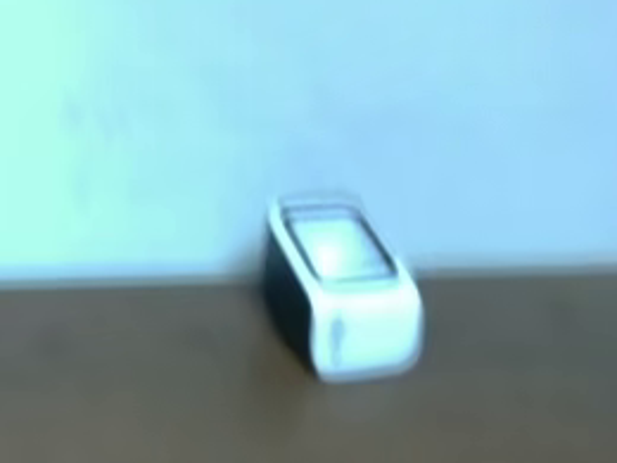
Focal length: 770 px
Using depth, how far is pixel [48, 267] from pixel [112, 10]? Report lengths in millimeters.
around 211 mm
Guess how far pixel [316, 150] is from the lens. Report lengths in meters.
around 0.663 m
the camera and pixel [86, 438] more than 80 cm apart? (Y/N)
N
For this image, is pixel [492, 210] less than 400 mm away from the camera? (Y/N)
N
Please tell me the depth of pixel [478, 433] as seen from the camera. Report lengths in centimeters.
around 53.1 cm
